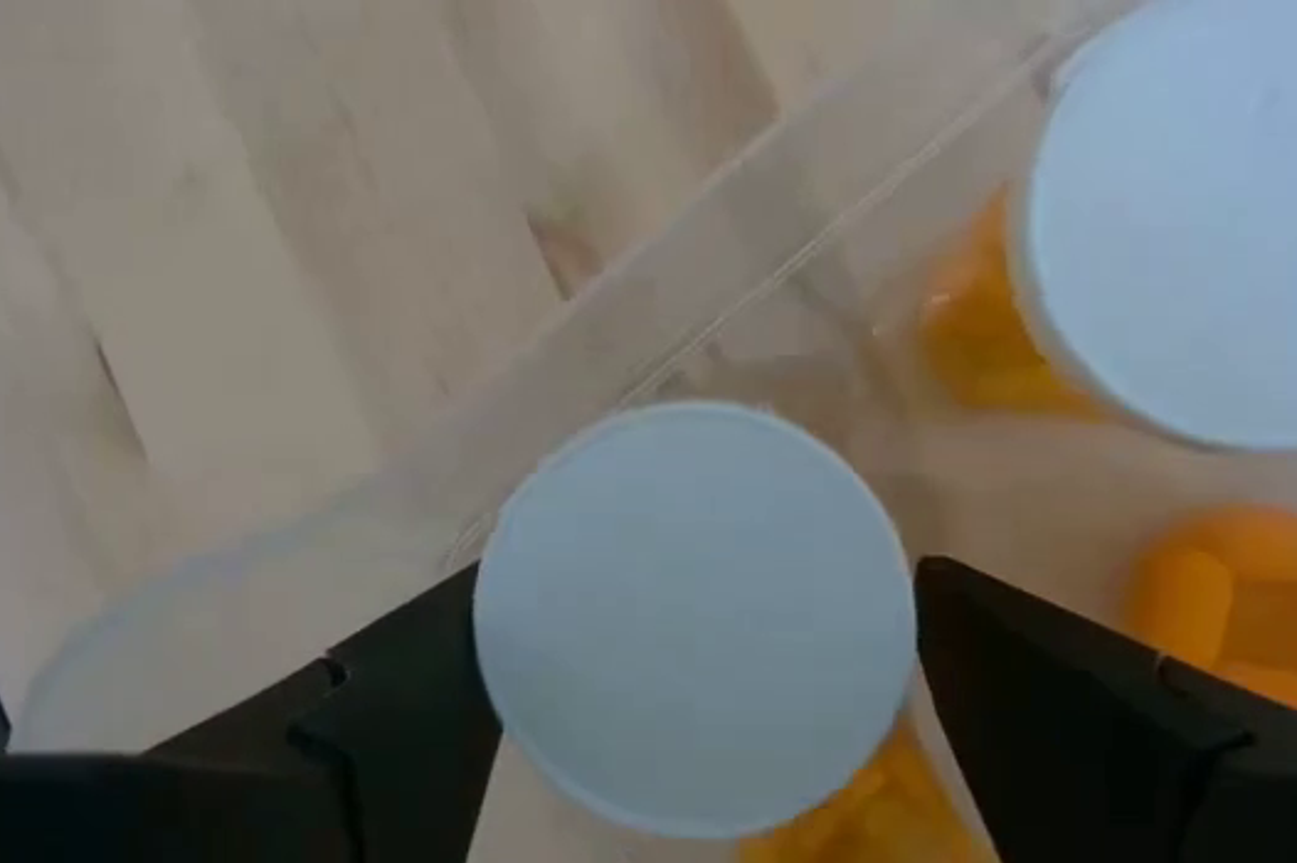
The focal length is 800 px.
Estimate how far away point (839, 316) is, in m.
0.149
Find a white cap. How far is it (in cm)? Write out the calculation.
Pixel: (696, 593)
Opposite edges: (541, 466), (850, 775)
Size in the image = sqrt((850 - 541)^2 + (775 - 466)^2) = 437 px
Physical size ≈ 4.5 cm
Depth = focal length * physical size / size in the image = 800 * 4.5 / 437 = 8.2 cm
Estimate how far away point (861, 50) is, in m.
0.147
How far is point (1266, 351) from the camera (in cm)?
7.7
